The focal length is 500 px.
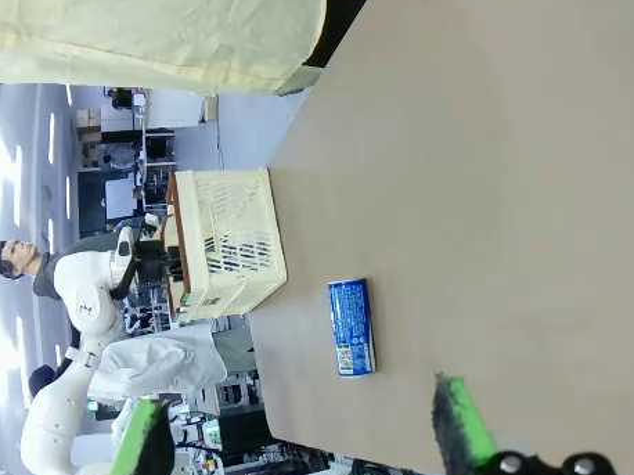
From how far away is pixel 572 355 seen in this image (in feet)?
1.178

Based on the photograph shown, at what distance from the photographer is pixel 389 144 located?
59.8 cm

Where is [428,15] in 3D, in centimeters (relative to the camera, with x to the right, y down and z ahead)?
(12.0, -24.0, 49.5)

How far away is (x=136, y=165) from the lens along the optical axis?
4.866 m

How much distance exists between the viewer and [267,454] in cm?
342.2

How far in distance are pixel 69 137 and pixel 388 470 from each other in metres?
5.041

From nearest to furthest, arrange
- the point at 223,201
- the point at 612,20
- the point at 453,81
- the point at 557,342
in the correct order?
1. the point at 612,20
2. the point at 557,342
3. the point at 453,81
4. the point at 223,201

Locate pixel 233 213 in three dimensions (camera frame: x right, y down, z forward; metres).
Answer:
(-0.166, -0.047, 0.978)

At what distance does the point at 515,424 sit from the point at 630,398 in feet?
0.451

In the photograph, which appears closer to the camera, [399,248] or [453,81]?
[453,81]

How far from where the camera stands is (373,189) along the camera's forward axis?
64.3cm

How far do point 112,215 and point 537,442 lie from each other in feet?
16.120

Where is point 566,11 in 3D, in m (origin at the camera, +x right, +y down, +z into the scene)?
(0.196, -0.179, 0.330)

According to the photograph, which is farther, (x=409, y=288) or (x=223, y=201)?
(x=223, y=201)

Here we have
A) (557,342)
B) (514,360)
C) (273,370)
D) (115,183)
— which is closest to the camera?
(557,342)

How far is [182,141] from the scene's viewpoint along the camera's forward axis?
4877 millimetres

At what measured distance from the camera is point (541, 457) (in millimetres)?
384

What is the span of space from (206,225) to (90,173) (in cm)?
447.2

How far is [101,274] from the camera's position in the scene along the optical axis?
946mm

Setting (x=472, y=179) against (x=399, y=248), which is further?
(x=399, y=248)

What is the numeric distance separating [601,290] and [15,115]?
560.8 cm

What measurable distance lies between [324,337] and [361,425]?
17.4 centimetres

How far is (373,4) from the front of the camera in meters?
0.596
